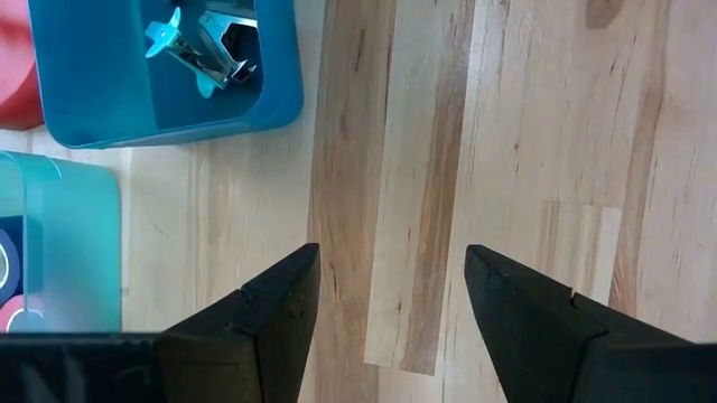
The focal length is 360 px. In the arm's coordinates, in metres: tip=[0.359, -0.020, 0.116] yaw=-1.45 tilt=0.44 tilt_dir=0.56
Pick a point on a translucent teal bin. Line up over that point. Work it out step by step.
Translucent teal bin: at (58, 194)
Where the gripper would land: (415, 245)
Error right in the picture ≈ -0.204 m
Error up in the picture ≈ 0.032 m
Picture right, in the arm's axes = (cos(yaw), sin(yaw)) = (cos(-1.45), sin(-1.45)) = (0.121, -0.993)
Picture up, in the arm's axes = (-sin(yaw), cos(yaw)) = (0.993, 0.121)
Move = error right · picture right + error up · picture up = -0.204 · (0.121, -0.993) + 0.032 · (0.993, 0.121) = (0.007, 0.206) m
New position = tip + move = (0.359, -0.020) + (0.007, 0.206) = (0.366, 0.186) m
Length of the move = √(0.007² + 0.206²) = 0.206 m
Already lined up (within 0.02 m)? 0.206 ≥ 0.02, so no
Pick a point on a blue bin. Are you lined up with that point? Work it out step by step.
Blue bin: at (123, 100)
Where the gripper would land: (415, 245)
Error right in the picture ≈ -0.180 m
Error up in the picture ≈ 0.092 m
Picture right, in the arm's axes = (cos(yaw), sin(yaw)) = (cos(-1.45), sin(-1.45)) = (0.121, -0.993)
Picture up, in the arm's axes = (-sin(yaw), cos(yaw)) = (0.993, 0.121)
Move = error right · picture right + error up · picture up = -0.180 · (0.121, -0.993) + 0.092 · (0.993, 0.121) = (0.070, 0.190) m
New position = tip + move = (0.359, -0.020) + (0.070, 0.190) = (0.429, 0.170) m
Length of the move = √(0.070² + 0.190²) = 0.202 m
Lined up (within 0.02 m)? 0.202 ≥ 0.02, so no
